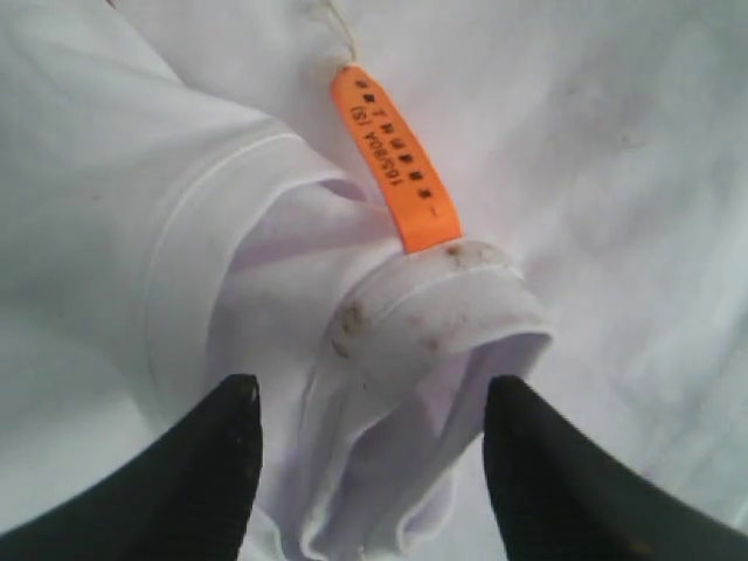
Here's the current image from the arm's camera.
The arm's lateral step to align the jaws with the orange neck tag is 6 mm right.
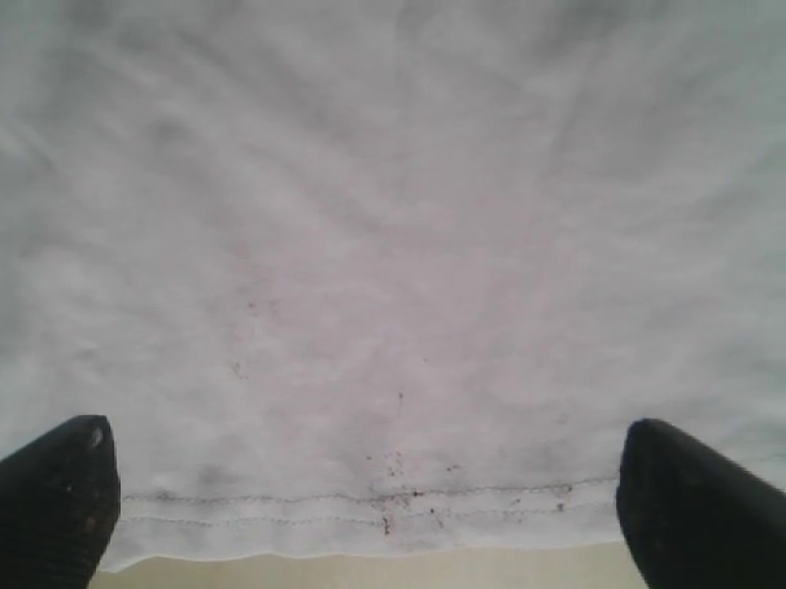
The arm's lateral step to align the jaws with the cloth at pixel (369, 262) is 1 mm right.
